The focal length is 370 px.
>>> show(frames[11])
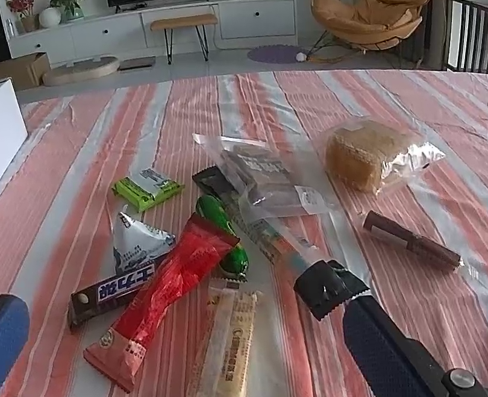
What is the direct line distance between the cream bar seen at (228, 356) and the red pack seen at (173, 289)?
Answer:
6.1 centimetres
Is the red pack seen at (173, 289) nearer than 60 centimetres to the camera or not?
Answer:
yep
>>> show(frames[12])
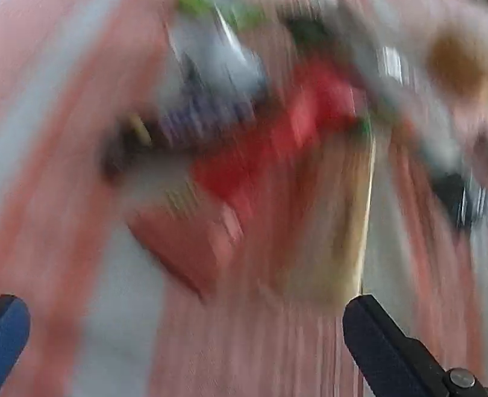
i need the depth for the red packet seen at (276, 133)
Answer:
15.4 centimetres
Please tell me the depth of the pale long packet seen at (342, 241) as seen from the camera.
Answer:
15.9 centimetres
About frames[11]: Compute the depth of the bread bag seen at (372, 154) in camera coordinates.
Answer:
34.6 centimetres
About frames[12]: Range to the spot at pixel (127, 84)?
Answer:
21.0 centimetres
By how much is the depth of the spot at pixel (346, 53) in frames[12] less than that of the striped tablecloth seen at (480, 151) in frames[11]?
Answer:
20.4 centimetres
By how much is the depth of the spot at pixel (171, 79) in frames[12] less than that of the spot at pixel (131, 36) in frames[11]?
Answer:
247.2 centimetres
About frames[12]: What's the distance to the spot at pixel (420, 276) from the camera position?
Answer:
17.8 centimetres
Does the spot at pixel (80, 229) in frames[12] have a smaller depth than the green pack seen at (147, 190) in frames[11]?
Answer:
yep
